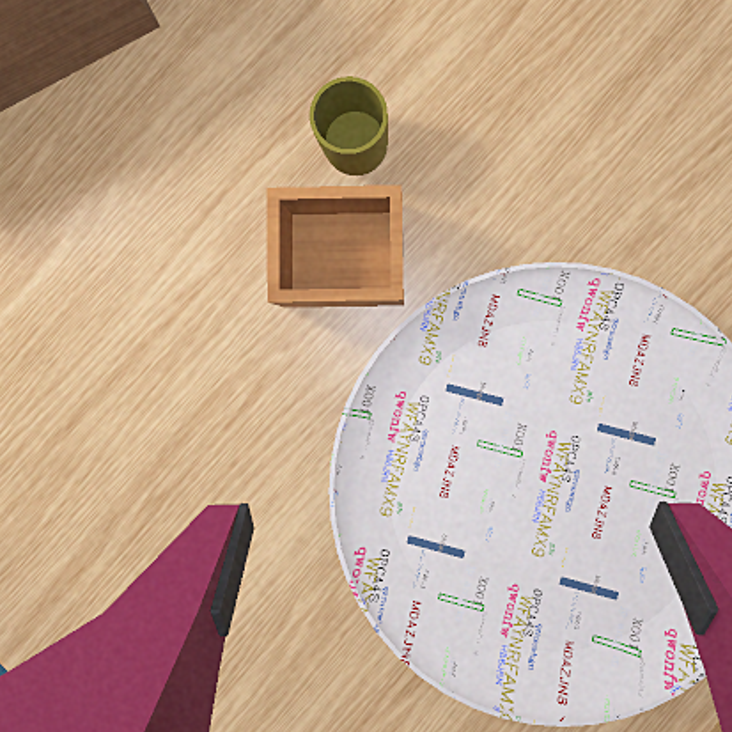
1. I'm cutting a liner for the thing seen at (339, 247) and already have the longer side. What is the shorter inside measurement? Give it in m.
0.052
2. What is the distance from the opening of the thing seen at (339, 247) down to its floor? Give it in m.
0.038
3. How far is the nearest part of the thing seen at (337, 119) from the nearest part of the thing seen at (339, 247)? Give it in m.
0.018
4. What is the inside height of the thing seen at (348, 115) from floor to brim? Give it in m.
0.039
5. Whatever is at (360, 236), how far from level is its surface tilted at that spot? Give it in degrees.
0
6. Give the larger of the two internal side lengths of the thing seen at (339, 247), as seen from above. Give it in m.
0.064
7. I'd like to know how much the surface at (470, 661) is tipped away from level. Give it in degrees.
21
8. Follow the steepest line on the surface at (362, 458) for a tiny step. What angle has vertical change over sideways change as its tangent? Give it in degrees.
22
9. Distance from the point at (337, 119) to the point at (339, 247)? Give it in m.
0.082
